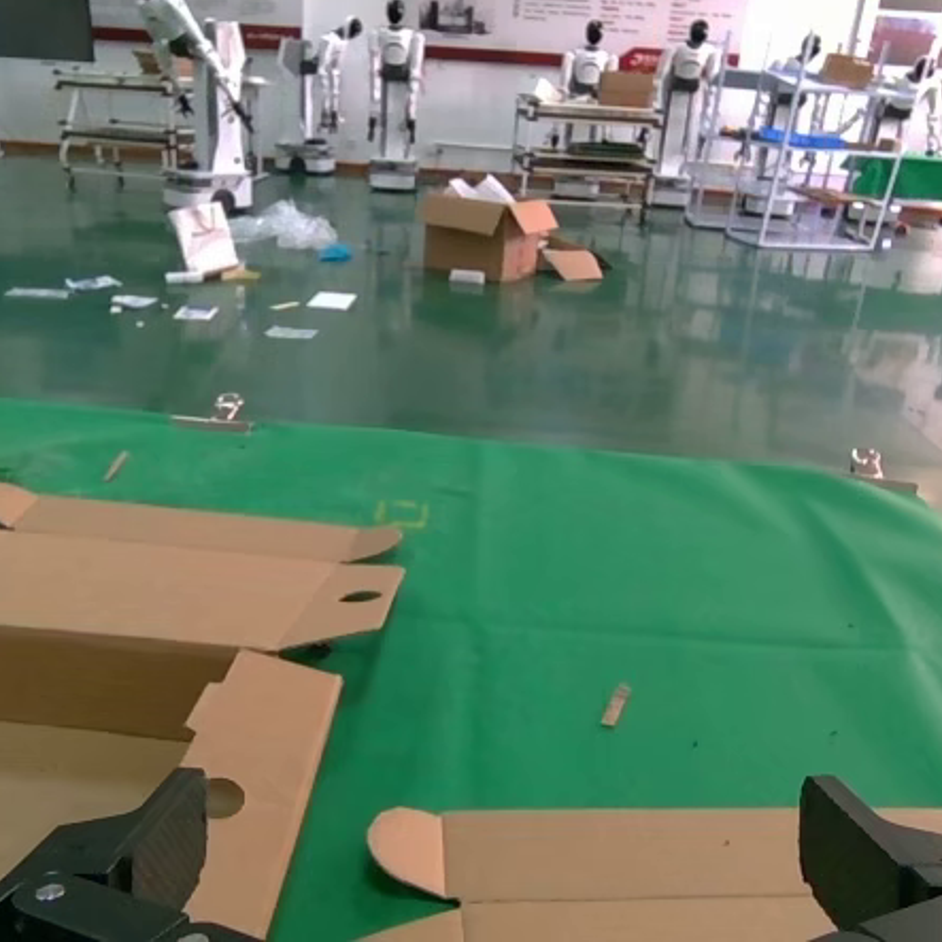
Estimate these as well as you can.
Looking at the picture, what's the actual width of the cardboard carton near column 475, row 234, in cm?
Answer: 37.8 cm
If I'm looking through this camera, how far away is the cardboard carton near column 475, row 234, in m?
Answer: 4.160 m
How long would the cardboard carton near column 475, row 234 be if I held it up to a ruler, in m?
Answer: 0.582 m
